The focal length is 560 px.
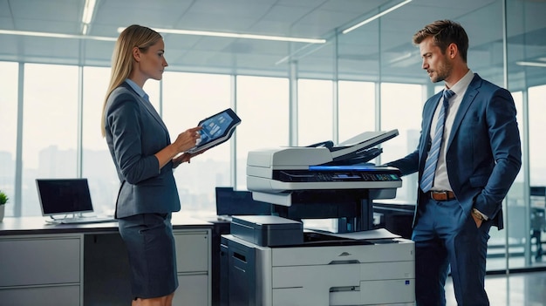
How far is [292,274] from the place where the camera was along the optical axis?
210cm

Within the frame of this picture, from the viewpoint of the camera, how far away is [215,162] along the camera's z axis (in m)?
7.91

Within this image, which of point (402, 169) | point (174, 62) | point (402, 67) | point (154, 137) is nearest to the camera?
point (154, 137)

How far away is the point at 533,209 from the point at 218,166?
442 cm

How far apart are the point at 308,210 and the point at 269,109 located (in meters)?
5.76

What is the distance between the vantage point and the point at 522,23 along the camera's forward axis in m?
4.66

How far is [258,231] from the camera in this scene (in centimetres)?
214

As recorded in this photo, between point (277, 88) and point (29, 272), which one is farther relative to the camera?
point (277, 88)

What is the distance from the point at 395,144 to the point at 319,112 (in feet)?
6.69

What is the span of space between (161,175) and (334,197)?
2.47 feet

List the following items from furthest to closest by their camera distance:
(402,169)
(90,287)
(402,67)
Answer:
(402,67)
(90,287)
(402,169)

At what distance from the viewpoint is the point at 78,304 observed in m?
2.86

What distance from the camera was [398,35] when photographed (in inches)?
225

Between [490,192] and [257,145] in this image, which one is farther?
[257,145]

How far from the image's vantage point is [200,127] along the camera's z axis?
210 centimetres

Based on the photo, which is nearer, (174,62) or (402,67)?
(402,67)

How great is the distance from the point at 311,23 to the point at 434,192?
465 centimetres

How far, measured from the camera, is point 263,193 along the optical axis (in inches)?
93.6

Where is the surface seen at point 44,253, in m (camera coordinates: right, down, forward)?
(-1.16, 0.51, 2.83)

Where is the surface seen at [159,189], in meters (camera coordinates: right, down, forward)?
(-0.39, 0.13, 1.90)

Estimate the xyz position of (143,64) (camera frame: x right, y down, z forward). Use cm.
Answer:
(-46, -32, 199)

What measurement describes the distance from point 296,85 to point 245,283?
5.95 meters

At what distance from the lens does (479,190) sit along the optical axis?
207cm
